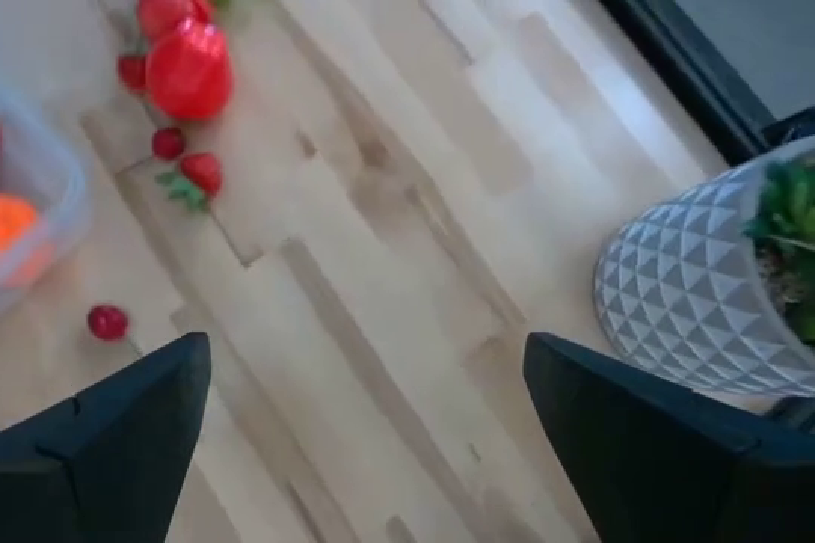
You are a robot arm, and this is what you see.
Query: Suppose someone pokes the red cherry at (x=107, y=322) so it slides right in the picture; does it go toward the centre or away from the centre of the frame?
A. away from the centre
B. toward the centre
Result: B.
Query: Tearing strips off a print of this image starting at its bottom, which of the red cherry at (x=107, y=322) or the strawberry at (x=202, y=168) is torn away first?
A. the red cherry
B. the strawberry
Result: A.
